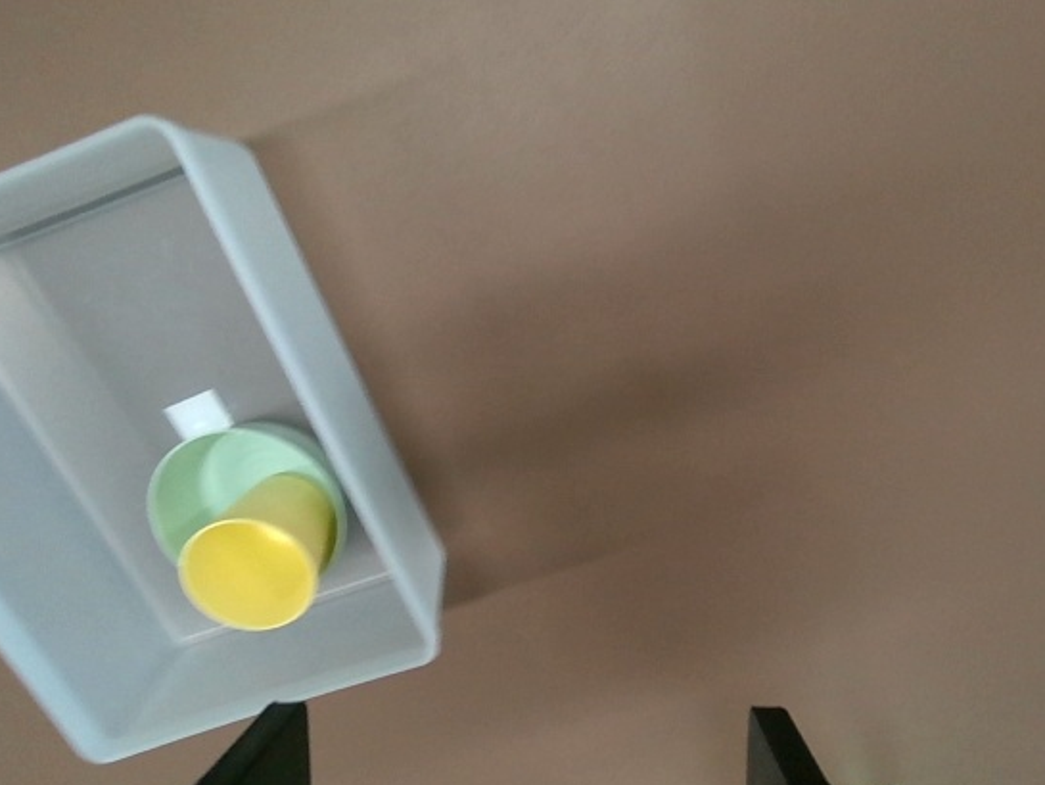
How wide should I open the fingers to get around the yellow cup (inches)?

3.8

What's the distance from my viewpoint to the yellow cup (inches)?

17.2

